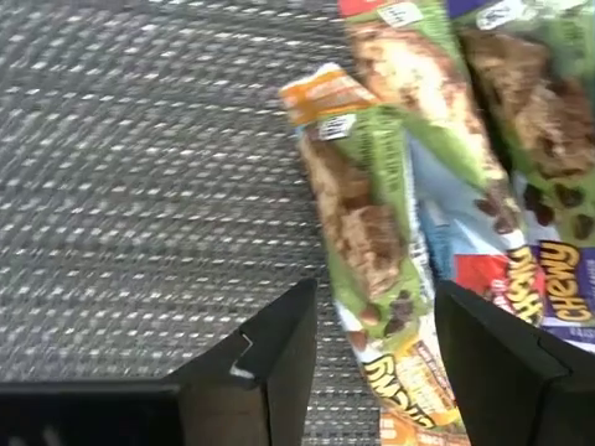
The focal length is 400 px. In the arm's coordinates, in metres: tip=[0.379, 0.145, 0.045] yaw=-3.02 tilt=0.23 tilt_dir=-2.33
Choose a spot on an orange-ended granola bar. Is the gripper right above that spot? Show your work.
Orange-ended granola bar: at (368, 249)
Spot straight below the gripper: (371, 288)
Gap right in the image: about -0.002 m
Gap up in the image: about 0.012 m
Image right, in the arm's axes = (cos(yaw), sin(yaw)) = (cos(-3.02), sin(-3.02)) = (-0.993, -0.121)
Image up, in the arm's axes = (-sin(yaw), cos(yaw)) = (0.121, -0.993)
Move = gap right * image right + gap up * image up = -0.002 * (-0.993, -0.121) + 0.012 * (0.121, -0.993) = (0.003, -0.012) m
New position = tip + move = (0.379, 0.145) + (0.003, -0.012) = (0.382, 0.133) m
Length of the move = sqrt(0.003^2 + (-0.012)^2) = 0.012 m
Lined up (within 0.02 m)? 0.012 < 0.02, so yes
